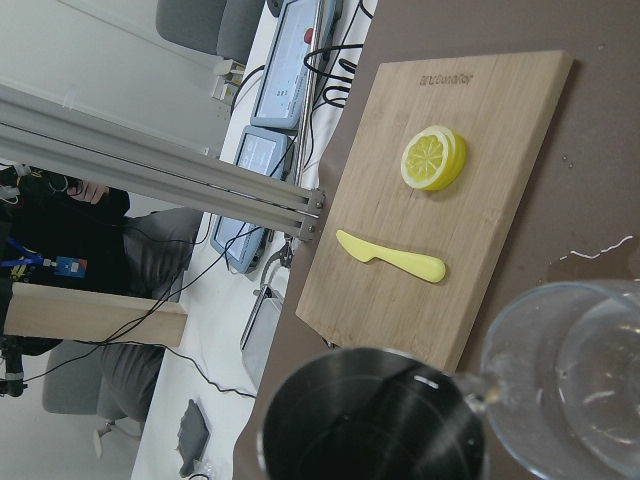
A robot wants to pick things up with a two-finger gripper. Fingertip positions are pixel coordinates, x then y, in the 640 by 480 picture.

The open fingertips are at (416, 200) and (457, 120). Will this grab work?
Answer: Yes

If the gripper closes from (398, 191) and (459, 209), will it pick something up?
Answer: No

